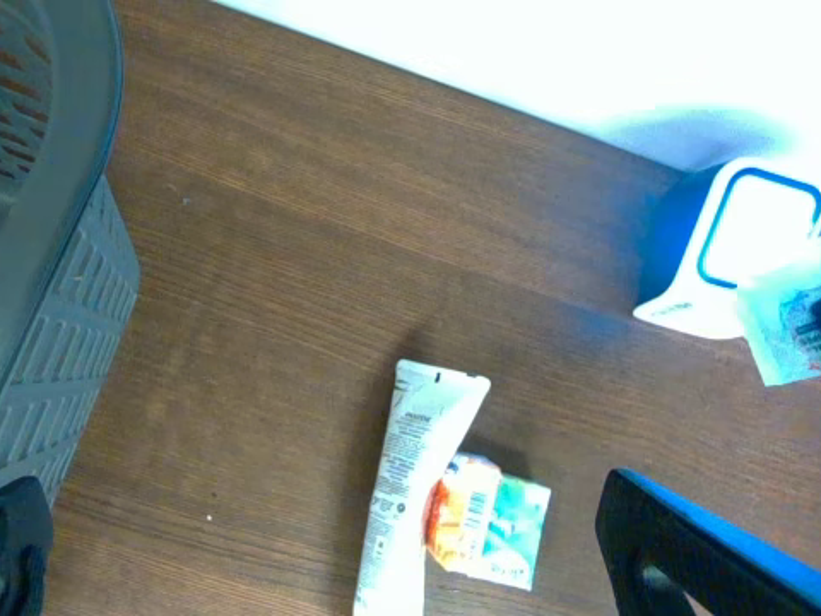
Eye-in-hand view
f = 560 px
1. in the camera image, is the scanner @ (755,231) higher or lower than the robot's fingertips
Higher
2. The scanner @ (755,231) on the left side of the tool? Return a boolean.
False
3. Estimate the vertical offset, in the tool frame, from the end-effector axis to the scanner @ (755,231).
Down by 5.4cm
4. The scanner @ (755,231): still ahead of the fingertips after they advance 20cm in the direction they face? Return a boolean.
True
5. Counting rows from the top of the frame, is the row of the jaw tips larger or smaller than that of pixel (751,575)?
Smaller
